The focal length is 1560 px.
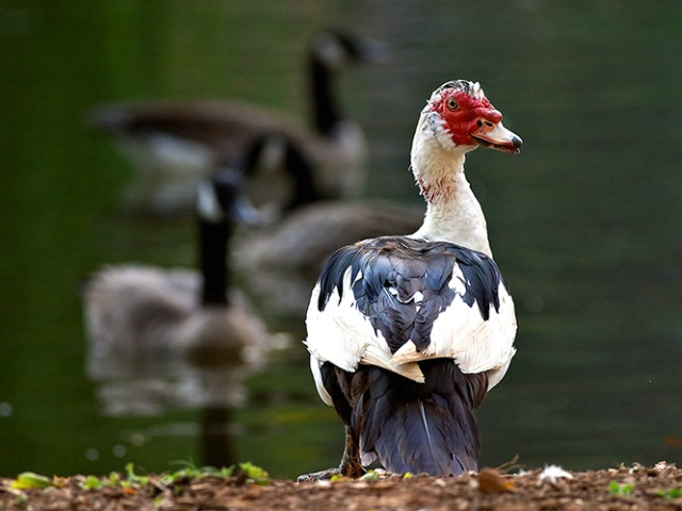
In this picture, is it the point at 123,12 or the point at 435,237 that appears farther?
the point at 123,12

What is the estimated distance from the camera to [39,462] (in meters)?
11.2

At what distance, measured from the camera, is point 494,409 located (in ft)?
39.4

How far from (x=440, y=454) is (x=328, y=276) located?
3.33ft

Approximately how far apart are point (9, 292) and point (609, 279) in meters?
5.90

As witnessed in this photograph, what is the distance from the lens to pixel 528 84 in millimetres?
25346

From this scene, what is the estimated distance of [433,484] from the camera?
4.94 meters

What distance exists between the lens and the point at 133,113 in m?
22.2

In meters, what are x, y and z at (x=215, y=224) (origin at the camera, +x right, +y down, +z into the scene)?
(-1.17, -0.29, 14.64)

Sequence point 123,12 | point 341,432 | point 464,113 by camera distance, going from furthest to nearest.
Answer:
point 123,12, point 341,432, point 464,113

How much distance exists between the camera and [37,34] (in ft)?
107

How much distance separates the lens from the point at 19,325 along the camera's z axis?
14474 millimetres

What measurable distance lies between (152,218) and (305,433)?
307 inches

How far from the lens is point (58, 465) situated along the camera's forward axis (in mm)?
11111

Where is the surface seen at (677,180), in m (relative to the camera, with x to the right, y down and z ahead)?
(4.09, -0.91, 18.97)

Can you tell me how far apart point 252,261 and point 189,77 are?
11.5 m

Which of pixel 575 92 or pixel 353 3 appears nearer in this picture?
pixel 575 92

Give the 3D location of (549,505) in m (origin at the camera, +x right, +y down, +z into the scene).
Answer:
(0.62, 0.75, 4.68)

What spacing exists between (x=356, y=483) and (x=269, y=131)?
55.8 ft

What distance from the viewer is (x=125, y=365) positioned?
1398cm

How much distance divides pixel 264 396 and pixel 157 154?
10755 mm

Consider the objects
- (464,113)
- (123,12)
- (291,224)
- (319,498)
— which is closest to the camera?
(319,498)

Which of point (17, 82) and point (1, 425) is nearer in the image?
point (1, 425)
